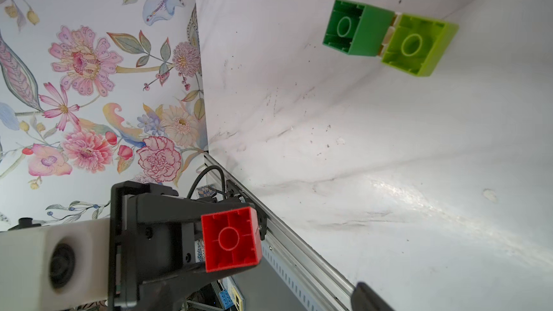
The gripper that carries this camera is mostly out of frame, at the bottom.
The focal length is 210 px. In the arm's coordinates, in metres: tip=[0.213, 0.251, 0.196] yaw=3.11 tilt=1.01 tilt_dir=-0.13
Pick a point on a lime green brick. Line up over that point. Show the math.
Lime green brick: at (423, 35)
Where the gripper would land: (441, 192)
Gap right in the image ≈ -0.027 m
Gap up in the image ≈ 0.112 m
Image right, in the arm's axes = (cos(yaw), sin(yaw)) = (cos(3.11), sin(3.11)) = (-1.000, 0.032)
Image up, in the arm's axes = (-sin(yaw), cos(yaw)) = (-0.032, -1.000)
Move = gap right · image right + gap up · image up = -0.027 · (-1.000, 0.032) + 0.112 · (-0.032, -1.000) = (0.023, -0.113) m
New position = tip + move = (0.213, 0.251) + (0.023, -0.113) = (0.236, 0.138) m
Length of the move = √(0.023² + (-0.113)²) = 0.115 m
Already lined up (within 0.02 m)? 0.115 ≥ 0.02, so no
